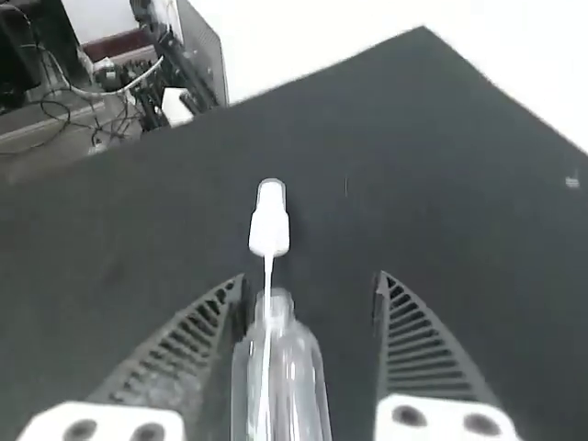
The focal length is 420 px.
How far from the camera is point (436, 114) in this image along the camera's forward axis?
28.9 cm

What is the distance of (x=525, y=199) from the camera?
0.825ft

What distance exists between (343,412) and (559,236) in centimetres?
15.7

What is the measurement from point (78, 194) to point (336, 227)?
0.537ft

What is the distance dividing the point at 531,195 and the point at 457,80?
10.4 centimetres

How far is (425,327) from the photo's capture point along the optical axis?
10.4 centimetres

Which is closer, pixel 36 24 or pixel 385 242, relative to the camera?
pixel 385 242

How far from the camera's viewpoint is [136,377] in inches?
3.51

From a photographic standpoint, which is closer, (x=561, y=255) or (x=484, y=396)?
(x=484, y=396)

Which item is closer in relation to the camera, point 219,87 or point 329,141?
point 329,141

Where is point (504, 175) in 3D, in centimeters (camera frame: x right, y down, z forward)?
(13.5, -2.5, 26.0)

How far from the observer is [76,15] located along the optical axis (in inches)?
52.01

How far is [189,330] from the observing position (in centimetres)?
10.2

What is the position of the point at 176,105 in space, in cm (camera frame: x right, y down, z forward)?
(-29.0, -28.8, 109.2)

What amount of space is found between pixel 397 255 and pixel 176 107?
97.3 cm

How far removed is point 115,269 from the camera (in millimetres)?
238

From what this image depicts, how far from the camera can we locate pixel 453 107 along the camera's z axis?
29.2 centimetres
